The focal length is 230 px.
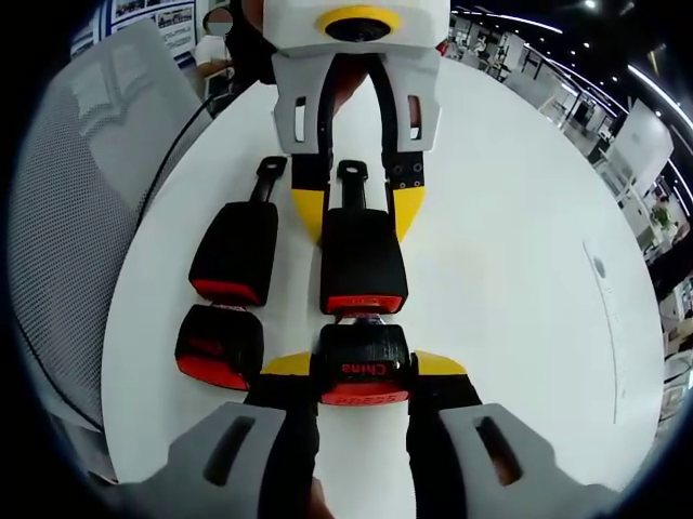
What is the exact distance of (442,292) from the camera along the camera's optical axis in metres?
0.167

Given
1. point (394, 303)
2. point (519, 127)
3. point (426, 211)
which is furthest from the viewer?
point (519, 127)

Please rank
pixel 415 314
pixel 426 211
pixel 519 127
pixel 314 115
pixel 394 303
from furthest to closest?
pixel 519 127
pixel 426 211
pixel 415 314
pixel 394 303
pixel 314 115

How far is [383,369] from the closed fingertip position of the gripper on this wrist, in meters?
0.024

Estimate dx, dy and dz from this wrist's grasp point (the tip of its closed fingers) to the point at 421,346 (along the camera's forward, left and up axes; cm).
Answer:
(1.7, -4.2, 0.2)

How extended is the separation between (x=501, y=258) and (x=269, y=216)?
211 mm

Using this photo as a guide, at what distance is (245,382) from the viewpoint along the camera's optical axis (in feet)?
0.319

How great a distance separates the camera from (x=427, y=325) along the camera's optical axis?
0.496 ft

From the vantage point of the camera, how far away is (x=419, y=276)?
0.172 m

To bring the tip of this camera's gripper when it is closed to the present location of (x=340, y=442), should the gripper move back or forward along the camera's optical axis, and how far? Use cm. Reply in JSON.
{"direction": "back", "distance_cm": 2.1}

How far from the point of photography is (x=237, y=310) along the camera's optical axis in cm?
11.9

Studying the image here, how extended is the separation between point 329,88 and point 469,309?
0.180m

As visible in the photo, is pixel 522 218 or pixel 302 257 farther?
pixel 522 218

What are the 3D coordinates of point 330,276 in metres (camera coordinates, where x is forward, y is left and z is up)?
(0.130, 0.013, -0.010)

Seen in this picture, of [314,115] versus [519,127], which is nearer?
[314,115]

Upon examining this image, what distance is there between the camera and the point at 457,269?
0.589 ft

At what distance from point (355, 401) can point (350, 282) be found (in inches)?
2.60

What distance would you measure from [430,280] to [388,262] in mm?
53

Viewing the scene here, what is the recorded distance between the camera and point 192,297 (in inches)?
5.43

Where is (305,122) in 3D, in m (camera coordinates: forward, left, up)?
(0.107, 0.026, 0.074)

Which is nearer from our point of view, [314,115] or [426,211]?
[314,115]

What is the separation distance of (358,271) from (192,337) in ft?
0.342

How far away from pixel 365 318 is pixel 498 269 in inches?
5.65

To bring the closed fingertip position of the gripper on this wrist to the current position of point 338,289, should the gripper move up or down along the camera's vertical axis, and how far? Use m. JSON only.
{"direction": "up", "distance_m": 0.045}

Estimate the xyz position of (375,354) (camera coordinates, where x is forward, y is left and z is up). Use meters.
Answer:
(0.110, -0.011, -0.049)

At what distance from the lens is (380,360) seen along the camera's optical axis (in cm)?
10.7

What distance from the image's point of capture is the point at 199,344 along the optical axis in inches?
3.78
